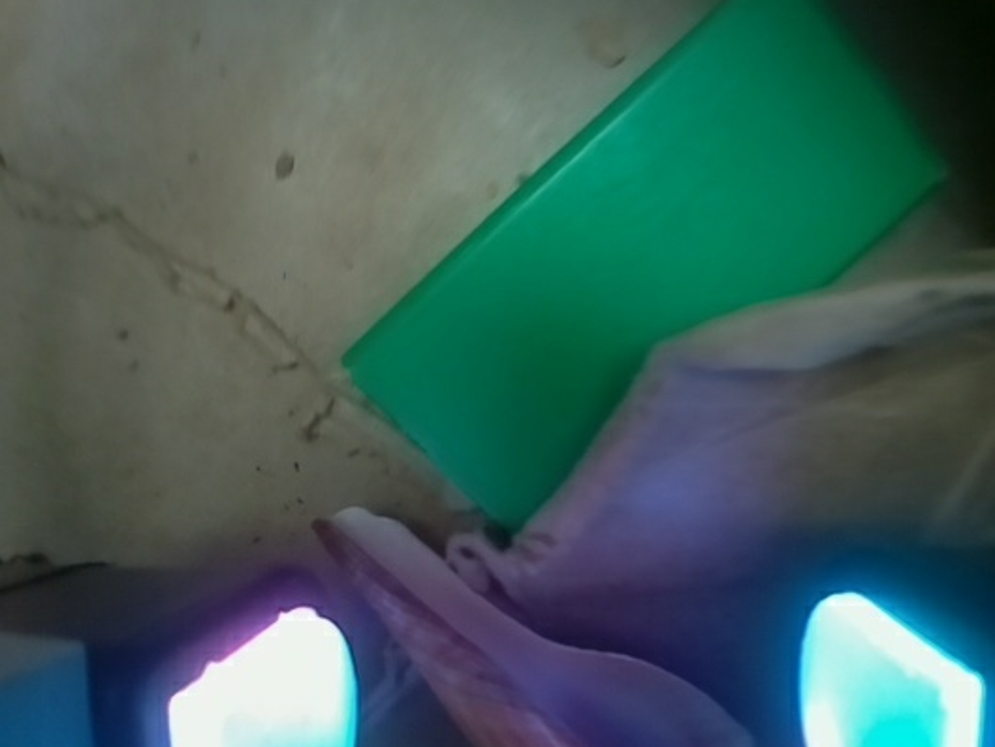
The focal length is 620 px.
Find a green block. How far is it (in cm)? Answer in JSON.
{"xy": [655, 232], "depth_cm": 6.3}
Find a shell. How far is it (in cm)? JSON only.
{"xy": [608, 691], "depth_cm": 7.2}
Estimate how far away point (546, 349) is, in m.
0.064
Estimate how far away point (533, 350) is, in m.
0.064
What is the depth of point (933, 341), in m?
0.073
